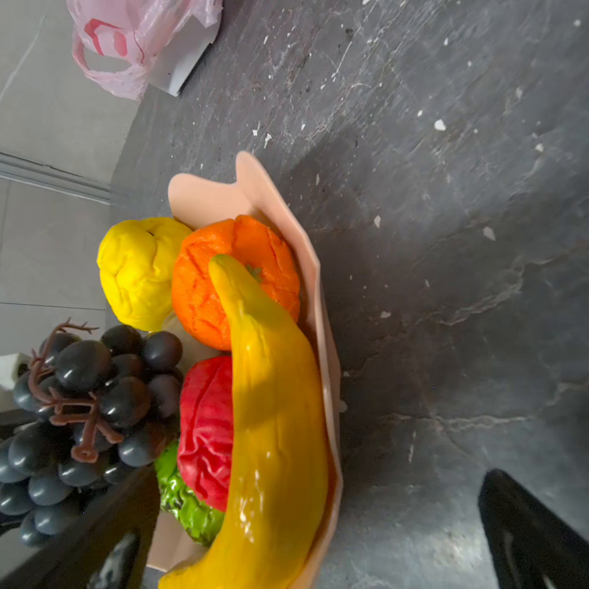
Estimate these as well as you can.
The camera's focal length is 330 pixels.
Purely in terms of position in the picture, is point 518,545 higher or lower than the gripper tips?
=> lower
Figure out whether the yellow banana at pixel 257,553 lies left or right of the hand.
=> left
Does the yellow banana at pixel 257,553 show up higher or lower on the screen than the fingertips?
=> lower
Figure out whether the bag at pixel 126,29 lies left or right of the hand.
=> left
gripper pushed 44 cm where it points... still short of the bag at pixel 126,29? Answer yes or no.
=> no
